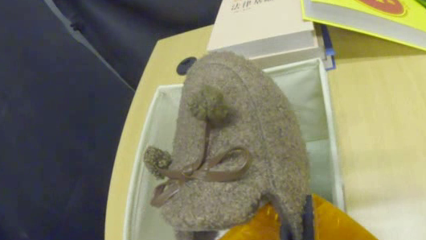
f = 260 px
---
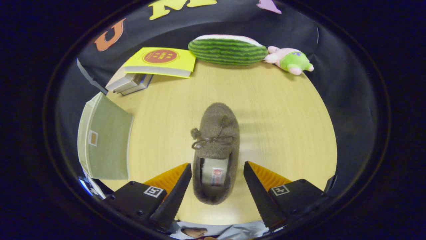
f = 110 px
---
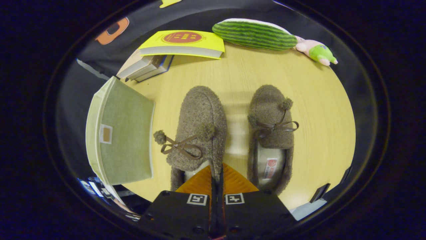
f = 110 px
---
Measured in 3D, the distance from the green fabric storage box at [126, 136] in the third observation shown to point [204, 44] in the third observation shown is 35.2 centimeters.
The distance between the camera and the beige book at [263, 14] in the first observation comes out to 36.9 centimeters.
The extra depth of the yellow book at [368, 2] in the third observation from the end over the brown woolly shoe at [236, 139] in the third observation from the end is 16.3 centimeters.
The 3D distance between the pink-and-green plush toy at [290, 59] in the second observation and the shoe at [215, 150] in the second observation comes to 40.6 centimeters.
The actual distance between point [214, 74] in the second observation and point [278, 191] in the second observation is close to 38.9 centimeters.
